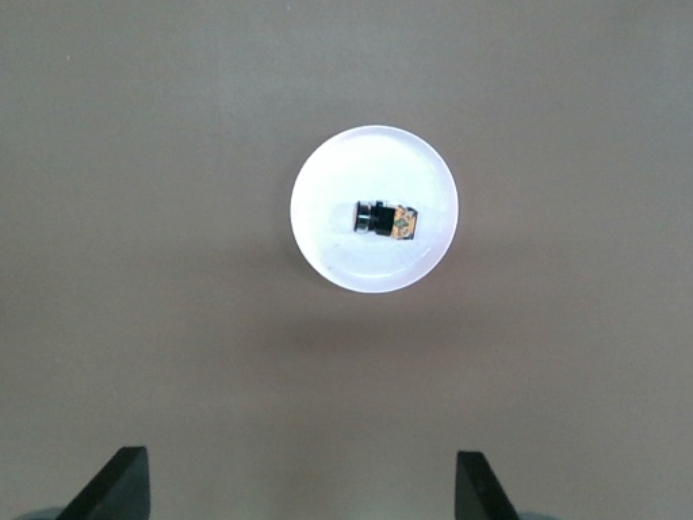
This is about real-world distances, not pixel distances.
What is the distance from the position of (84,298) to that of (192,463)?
25.0cm

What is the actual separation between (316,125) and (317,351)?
0.265 meters

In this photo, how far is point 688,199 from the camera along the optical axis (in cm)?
60.1

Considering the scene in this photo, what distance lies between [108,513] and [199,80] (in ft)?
1.716

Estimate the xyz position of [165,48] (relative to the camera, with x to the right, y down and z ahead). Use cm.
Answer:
(-19.3, -22.6, 55.9)

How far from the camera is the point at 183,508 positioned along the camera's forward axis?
2.232ft

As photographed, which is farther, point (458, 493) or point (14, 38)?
point (14, 38)

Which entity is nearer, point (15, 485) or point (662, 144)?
point (662, 144)

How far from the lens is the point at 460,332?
63.2cm

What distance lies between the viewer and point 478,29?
559 millimetres

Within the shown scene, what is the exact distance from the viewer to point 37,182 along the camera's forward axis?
58.7 centimetres

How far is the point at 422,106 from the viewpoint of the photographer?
57.6 cm

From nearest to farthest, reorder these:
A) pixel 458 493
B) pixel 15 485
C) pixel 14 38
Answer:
pixel 458 493 → pixel 14 38 → pixel 15 485

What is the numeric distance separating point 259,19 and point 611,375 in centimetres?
58.6

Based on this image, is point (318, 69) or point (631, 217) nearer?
point (318, 69)

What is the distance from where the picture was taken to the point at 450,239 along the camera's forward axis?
58.9 cm

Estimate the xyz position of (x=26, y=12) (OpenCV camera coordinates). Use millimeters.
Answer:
(-337, -260, 549)

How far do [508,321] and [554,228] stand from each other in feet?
0.400

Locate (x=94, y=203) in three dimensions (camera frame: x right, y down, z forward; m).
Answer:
(-0.288, -0.064, 0.593)

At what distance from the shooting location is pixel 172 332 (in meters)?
0.628

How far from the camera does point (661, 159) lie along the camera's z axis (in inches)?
23.27

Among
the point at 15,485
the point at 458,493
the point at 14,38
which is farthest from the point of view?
the point at 15,485

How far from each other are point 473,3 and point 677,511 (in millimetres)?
695
